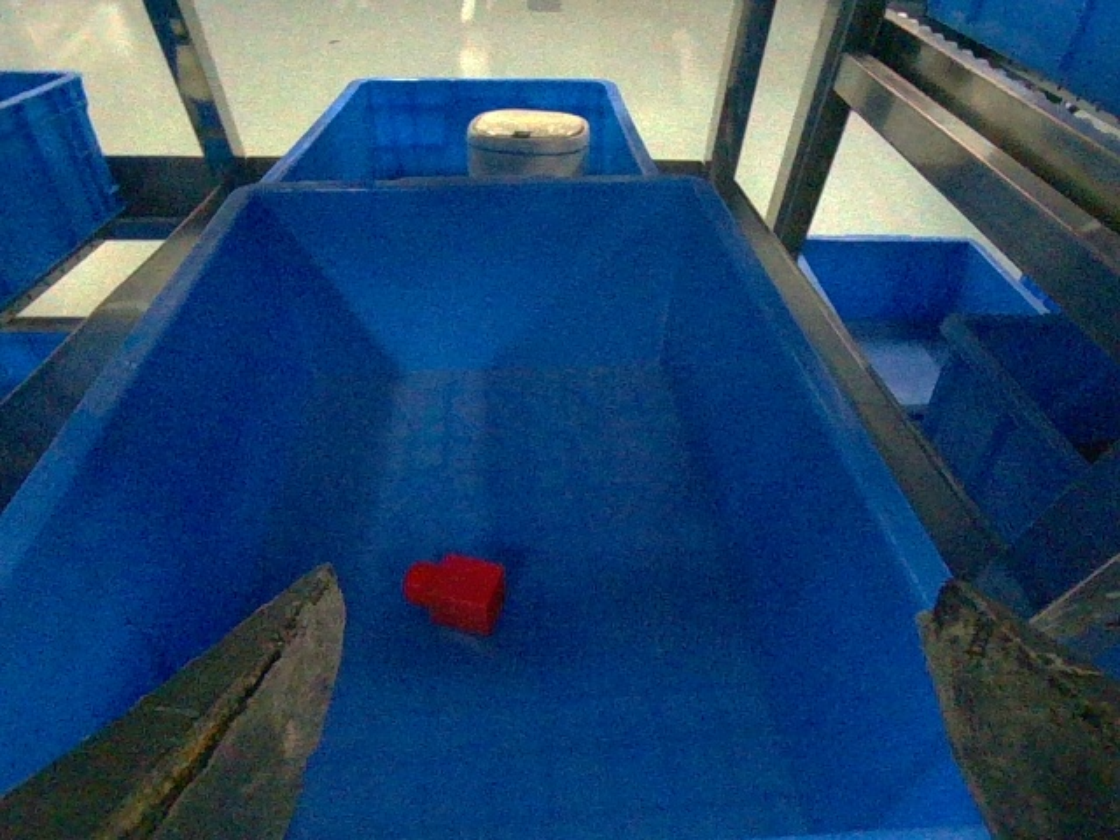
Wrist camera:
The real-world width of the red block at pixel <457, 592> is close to 4 cm.
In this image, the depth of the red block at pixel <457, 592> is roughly 41 cm.
